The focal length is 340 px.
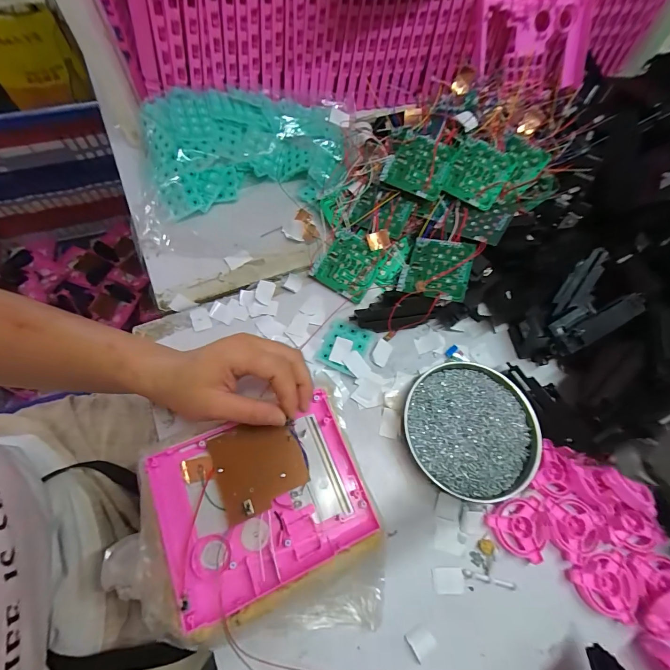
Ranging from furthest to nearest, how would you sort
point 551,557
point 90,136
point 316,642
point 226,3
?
point 90,136 > point 226,3 > point 551,557 > point 316,642

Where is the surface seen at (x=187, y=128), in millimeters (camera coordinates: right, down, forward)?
(-179, -251, 412)

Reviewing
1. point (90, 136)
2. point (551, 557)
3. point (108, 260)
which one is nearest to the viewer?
point (551, 557)

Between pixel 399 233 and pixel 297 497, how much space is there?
317mm

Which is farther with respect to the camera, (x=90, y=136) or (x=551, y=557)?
(x=90, y=136)

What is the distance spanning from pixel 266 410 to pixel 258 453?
56 millimetres

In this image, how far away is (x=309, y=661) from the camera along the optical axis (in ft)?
0.92

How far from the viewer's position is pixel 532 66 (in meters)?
0.47

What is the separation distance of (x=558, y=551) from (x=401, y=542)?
15.4cm

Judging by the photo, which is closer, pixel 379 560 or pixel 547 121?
pixel 379 560

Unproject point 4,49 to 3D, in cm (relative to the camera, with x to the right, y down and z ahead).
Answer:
(-109.5, -94.7, 112.5)

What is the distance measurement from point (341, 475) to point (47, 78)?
1734 millimetres

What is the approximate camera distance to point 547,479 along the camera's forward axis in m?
0.34

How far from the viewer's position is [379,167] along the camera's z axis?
1.385 feet

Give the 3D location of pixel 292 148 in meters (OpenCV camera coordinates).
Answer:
(-0.056, -0.250, 0.454)

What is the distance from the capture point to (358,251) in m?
0.42

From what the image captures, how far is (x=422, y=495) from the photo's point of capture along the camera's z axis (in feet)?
1.10

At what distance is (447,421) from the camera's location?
35.4 cm

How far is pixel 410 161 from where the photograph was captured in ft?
1.35

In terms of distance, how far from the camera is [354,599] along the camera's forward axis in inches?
11.48

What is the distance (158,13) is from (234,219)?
0.23 metres

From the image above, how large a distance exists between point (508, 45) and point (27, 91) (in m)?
1.60

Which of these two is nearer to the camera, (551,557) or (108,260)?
(551,557)
